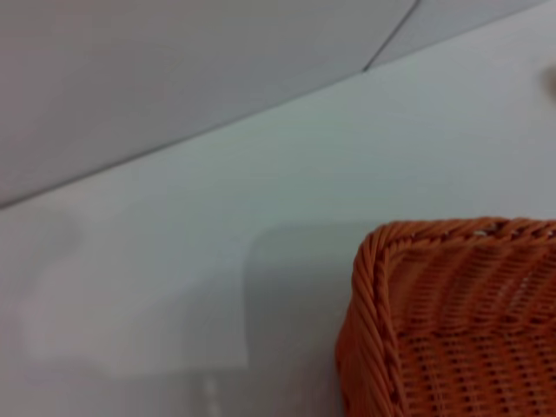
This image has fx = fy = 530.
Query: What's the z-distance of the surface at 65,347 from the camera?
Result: I'd estimate 26.8 centimetres.
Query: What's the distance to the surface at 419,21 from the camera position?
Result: The camera is 39.5 centimetres from the surface at 419,21.
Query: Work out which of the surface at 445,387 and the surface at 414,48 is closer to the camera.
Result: Closer: the surface at 445,387
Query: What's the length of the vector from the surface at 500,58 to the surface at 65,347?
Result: Straight line: 43.7 centimetres.
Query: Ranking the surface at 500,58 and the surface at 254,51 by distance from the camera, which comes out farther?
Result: My answer is the surface at 500,58.
